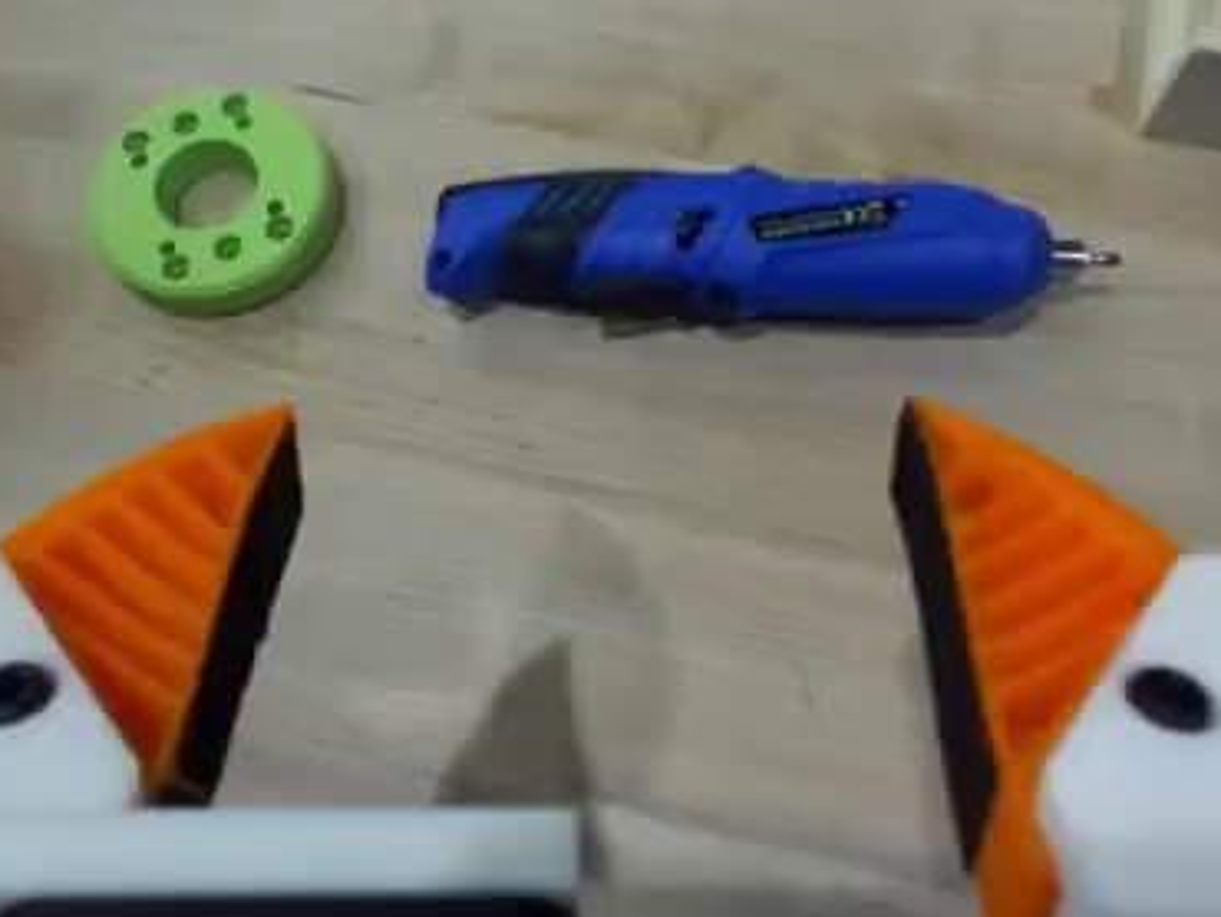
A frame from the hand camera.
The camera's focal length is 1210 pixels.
Q1. Longest visible extent of the blue screwdriver?
A1. 227 millimetres

Q2. Estimate the blue screwdriver's real width, not how big it looks in the image.
A2. 50 millimetres

Q3. Give me the depth of the blue screwdriver.
A3. 387 millimetres

